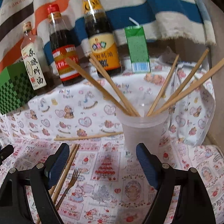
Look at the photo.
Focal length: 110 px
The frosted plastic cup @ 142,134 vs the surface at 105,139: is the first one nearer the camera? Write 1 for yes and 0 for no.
1

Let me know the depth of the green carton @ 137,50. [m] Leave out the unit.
0.191

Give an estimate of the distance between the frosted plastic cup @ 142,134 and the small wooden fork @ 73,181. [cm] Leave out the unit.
16.3

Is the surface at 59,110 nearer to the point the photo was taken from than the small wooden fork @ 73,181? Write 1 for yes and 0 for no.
0

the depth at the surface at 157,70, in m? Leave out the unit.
0.216

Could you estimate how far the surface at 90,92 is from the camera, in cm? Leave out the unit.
22.8

